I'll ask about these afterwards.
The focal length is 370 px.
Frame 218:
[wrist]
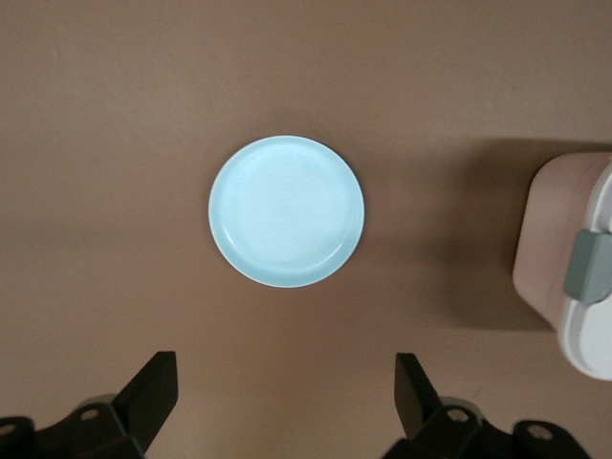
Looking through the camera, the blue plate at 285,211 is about 45.7 centimetres away.
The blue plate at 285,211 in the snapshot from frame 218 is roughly 18.8 centimetres across.
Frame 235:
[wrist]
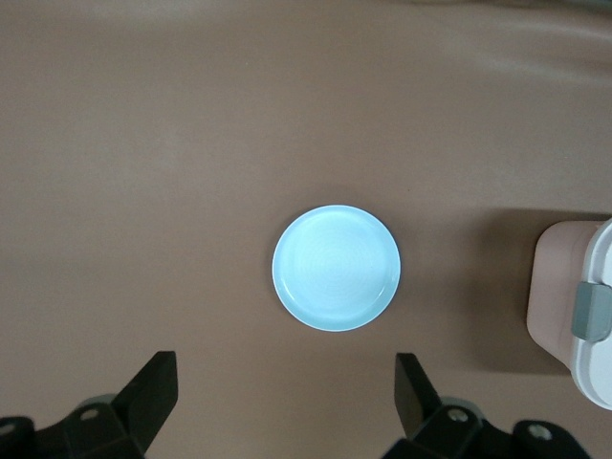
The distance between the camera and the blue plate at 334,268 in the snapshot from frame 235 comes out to 55.0 centimetres.
